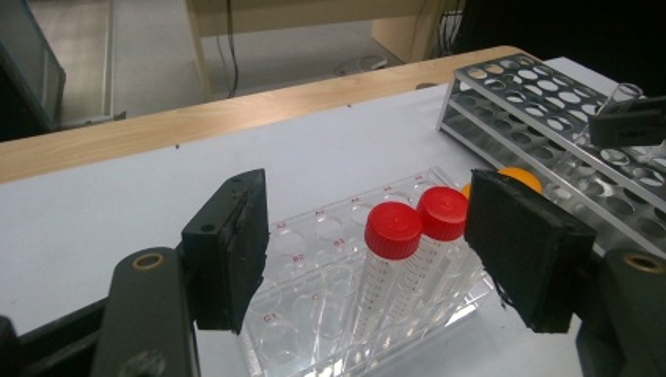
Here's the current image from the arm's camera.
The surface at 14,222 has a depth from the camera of 27.0 centimeters.
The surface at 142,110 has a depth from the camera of 160.6 centimeters.
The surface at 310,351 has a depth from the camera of 14.9 centimeters.
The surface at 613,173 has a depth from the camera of 24.0 centimeters.
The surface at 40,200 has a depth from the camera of 28.7 centimeters.
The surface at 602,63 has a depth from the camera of 100.2 centimeters.
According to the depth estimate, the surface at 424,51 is 178.6 centimeters from the camera.
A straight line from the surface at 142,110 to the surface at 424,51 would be 144.2 centimeters long.
